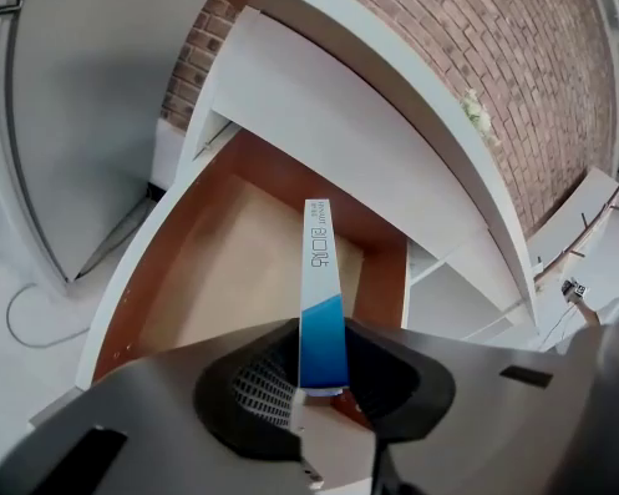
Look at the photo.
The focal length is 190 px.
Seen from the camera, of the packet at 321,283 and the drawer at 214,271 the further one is the drawer.
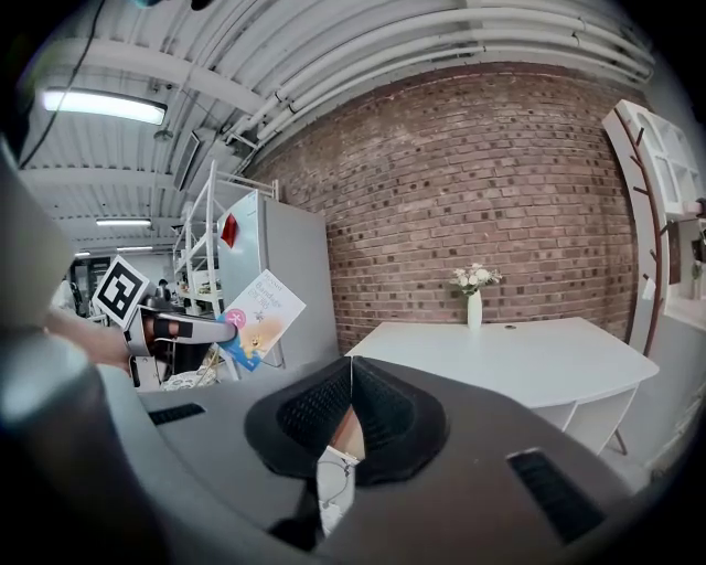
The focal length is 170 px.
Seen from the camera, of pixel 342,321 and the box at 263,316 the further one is pixel 342,321.
